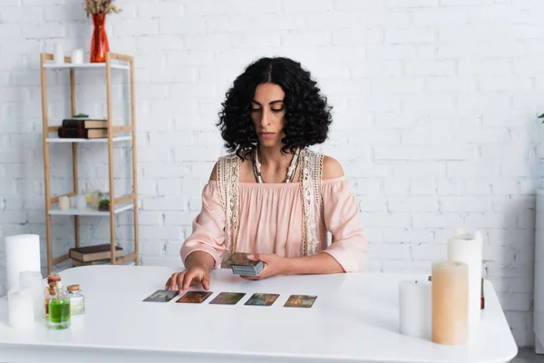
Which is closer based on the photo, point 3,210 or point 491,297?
point 491,297

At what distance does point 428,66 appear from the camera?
11.1ft

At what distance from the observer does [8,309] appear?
1648 mm

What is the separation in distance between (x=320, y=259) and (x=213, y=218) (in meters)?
0.44

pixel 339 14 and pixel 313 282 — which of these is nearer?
pixel 313 282

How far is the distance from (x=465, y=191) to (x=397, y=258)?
454 mm

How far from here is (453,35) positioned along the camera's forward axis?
11.0 feet

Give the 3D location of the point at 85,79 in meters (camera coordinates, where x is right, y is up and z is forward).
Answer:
(-0.96, 0.53, 3.70)

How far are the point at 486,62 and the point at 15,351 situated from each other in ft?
8.32

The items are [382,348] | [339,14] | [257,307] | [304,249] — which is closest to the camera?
[382,348]

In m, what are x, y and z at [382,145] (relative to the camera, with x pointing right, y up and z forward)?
(0.53, 0.17, 3.46)

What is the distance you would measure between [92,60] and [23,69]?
470mm

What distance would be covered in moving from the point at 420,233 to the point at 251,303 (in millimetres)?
1836

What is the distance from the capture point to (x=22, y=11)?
3.70 meters

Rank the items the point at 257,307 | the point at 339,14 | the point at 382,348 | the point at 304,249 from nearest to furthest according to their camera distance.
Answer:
the point at 382,348, the point at 257,307, the point at 304,249, the point at 339,14

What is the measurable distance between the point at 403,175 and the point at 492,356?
2.10 metres

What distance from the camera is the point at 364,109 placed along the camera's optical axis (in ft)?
11.3

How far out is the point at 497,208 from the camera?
3.40 meters

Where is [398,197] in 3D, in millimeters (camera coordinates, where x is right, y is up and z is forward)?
(610, -77, 3469)

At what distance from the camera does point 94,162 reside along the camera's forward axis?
376 centimetres

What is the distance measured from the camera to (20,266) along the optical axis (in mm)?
1827

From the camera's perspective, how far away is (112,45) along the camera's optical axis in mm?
3639

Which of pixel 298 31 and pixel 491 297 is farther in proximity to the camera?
pixel 298 31
